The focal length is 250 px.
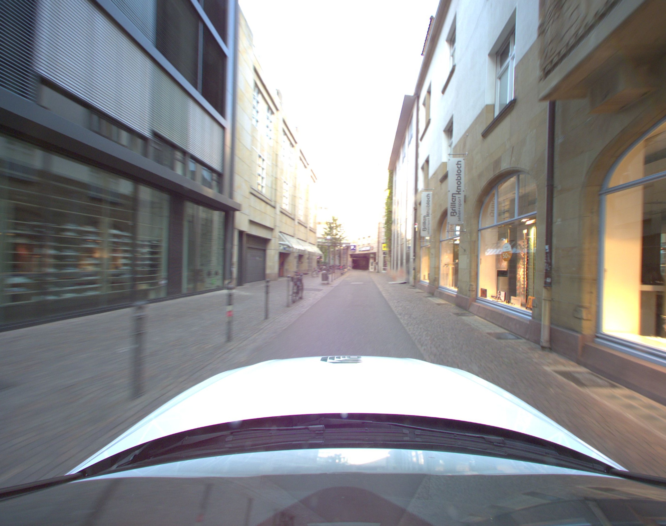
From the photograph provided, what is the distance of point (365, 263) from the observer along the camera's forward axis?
57.5 meters

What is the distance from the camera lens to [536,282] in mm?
4717

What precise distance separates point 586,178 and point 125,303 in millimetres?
10675

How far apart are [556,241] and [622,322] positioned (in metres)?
1.46

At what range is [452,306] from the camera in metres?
8.47

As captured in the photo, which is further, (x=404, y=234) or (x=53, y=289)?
(x=404, y=234)

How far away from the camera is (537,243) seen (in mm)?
4720

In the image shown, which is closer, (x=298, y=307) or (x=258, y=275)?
(x=298, y=307)

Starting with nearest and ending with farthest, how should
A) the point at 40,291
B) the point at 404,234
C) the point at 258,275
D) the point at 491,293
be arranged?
the point at 40,291 → the point at 491,293 → the point at 258,275 → the point at 404,234

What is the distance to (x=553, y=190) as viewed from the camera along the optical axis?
4.32 meters

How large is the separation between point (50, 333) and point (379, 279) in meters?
19.7

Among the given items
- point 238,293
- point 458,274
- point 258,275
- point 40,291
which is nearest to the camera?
point 40,291

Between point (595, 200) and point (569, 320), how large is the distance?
1.85m

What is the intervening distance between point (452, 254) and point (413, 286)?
4749 millimetres

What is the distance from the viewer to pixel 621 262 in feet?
12.3

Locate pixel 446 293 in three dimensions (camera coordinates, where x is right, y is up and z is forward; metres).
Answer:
(4.35, -1.26, 9.98)

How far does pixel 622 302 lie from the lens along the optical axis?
3.75 m

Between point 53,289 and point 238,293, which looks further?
point 238,293

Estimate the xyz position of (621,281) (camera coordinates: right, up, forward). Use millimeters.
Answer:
(4275, -297, 3752)

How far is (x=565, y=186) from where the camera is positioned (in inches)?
161

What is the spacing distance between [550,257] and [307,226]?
26211mm

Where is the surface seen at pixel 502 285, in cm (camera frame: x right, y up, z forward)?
(500, -72, 756)

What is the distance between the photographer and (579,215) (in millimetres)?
3822
